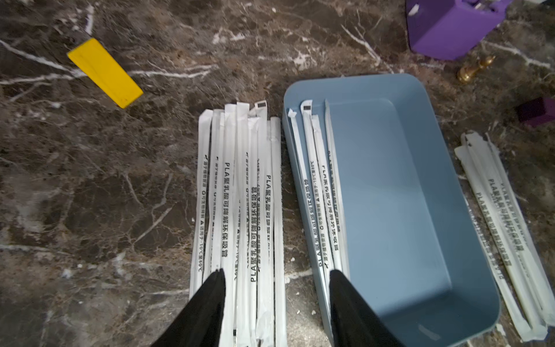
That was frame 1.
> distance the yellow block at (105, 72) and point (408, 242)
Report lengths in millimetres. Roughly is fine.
It's about 382 millimeters.
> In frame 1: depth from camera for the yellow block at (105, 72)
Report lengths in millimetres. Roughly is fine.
Maybe 200 millimeters.
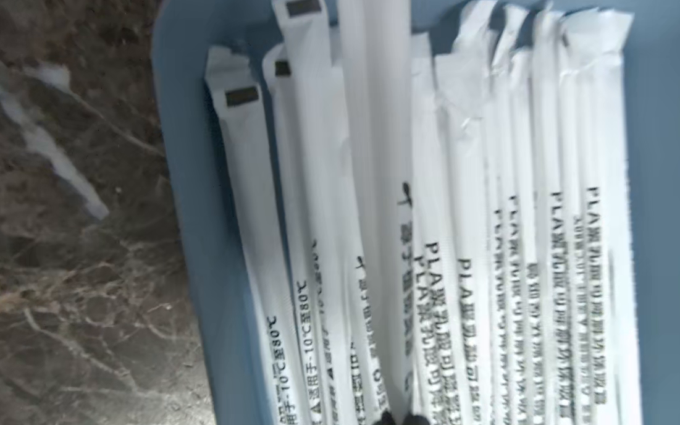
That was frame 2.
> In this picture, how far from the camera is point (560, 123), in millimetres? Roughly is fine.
That's 158 millimeters.
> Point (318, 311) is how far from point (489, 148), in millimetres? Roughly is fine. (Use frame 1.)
They're about 334 millimeters apart.
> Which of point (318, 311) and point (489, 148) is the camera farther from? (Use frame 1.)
Point (489, 148) is the farther one.
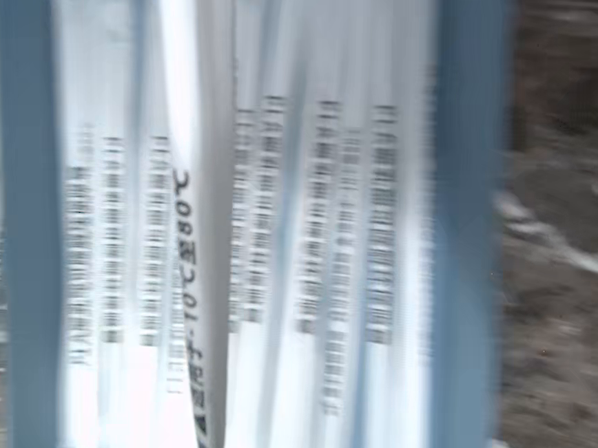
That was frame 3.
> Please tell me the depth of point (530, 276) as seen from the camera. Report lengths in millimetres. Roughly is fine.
Maybe 204 millimeters.
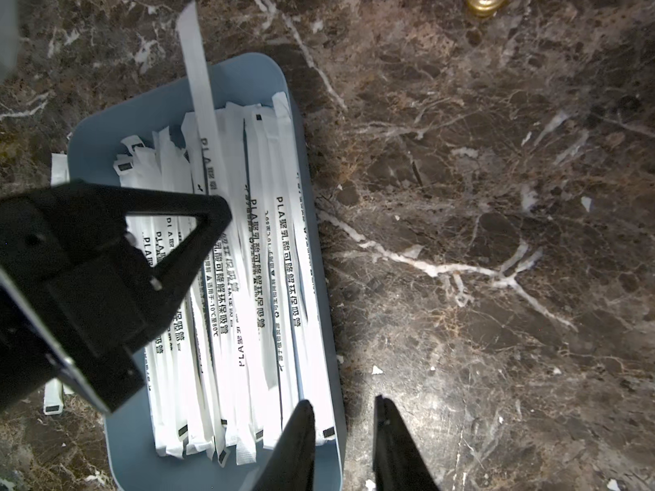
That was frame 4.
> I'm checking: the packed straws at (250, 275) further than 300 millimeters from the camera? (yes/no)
No.
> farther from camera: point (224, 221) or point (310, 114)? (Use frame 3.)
Point (310, 114) is further.
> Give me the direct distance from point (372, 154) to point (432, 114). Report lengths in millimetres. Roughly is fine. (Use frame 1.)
Best guess: 81 millimeters.
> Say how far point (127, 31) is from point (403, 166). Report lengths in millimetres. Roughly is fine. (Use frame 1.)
Around 386 millimeters.
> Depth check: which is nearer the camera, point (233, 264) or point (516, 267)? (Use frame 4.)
Going with point (516, 267).
